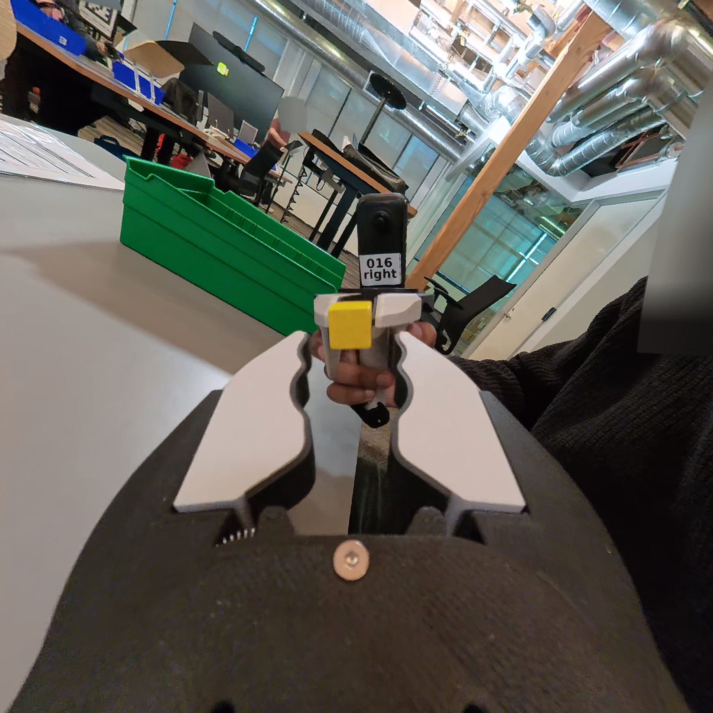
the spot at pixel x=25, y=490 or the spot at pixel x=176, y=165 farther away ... the spot at pixel x=176, y=165
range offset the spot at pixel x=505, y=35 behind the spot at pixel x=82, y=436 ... 3.22m
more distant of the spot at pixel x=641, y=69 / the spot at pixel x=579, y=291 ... the spot at pixel x=579, y=291
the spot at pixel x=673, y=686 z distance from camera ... 0.04m
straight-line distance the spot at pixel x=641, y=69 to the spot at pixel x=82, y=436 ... 3.15m
